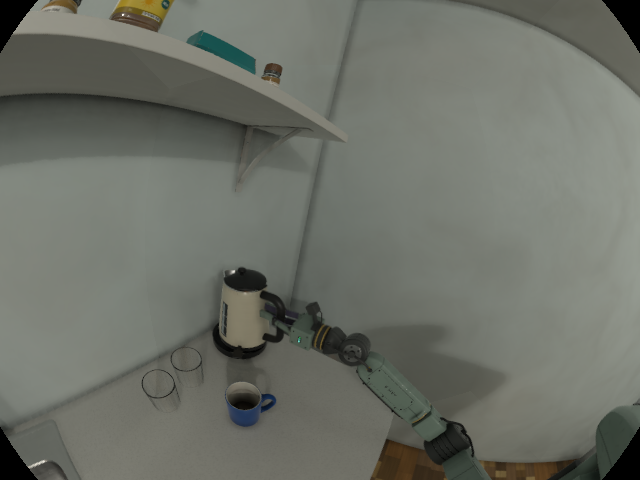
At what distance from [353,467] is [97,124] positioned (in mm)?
838

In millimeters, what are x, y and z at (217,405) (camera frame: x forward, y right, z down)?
(397, -249, 402)

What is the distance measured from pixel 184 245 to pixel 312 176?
61.6 cm

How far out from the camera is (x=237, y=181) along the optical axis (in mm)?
570

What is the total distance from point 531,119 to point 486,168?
32.3 centimetres

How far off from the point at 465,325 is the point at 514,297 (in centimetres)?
24.6

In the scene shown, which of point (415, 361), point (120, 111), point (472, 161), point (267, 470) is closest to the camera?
point (120, 111)

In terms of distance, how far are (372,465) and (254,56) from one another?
1048 millimetres

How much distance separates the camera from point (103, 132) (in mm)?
222

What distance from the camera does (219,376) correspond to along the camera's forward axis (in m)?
0.484

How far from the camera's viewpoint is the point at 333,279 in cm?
100.3

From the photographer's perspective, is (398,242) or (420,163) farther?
(398,242)

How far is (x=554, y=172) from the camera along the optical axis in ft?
1.605

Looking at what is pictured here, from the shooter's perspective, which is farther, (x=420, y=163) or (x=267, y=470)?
(x=420, y=163)

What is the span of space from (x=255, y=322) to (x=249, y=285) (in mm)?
107

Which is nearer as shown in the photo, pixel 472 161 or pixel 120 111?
pixel 120 111

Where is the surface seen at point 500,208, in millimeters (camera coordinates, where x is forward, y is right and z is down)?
(636, 673, -117)

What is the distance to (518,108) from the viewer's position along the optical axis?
510mm

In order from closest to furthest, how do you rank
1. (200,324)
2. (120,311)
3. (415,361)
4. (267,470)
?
(267,470) → (120,311) → (200,324) → (415,361)

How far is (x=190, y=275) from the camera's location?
1.709ft

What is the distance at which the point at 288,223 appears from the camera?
0.889 meters

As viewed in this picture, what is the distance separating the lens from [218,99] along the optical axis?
0.942 feet

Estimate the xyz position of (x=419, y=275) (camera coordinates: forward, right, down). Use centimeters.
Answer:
(82.5, 39.8, 14.2)
